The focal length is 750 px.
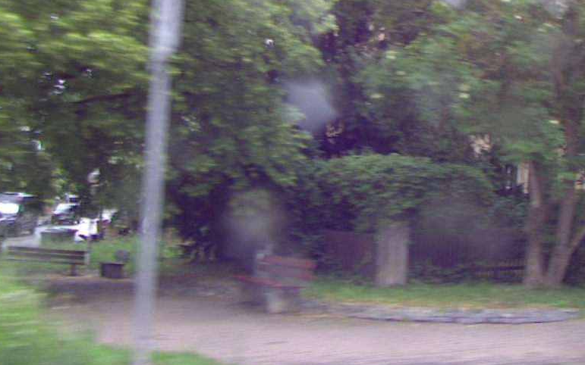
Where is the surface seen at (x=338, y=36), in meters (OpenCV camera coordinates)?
(1.14, -3.37, 17.94)

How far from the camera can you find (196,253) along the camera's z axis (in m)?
22.9

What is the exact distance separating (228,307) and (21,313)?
5408 mm

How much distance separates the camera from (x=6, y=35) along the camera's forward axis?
8.95 meters

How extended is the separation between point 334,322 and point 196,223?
12734 millimetres

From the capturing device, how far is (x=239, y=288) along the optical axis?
11.7 metres

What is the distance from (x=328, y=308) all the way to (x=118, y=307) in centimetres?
318

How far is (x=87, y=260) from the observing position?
23526 mm

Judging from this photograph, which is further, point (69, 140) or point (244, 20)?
point (244, 20)

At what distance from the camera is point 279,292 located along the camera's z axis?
10.4 m

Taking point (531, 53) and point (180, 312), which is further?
point (180, 312)

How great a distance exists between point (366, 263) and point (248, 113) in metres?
3.72

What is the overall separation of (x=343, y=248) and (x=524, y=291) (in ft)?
16.4

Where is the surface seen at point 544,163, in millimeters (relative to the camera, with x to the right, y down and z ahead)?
(3411, -240, 9927)

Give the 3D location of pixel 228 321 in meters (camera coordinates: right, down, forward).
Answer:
(-0.79, 1.67, 9.33)

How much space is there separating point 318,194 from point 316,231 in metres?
0.86

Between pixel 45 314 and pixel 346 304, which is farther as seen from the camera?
pixel 346 304

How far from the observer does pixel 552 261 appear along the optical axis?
1203cm

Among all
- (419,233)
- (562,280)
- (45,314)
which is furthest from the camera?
(419,233)

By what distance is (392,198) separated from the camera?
1309 centimetres

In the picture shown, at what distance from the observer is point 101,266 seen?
2152 centimetres

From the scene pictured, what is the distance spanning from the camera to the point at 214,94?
13624 mm

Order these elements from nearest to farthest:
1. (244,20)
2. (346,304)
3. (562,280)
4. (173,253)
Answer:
1. (346,304)
2. (562,280)
3. (244,20)
4. (173,253)
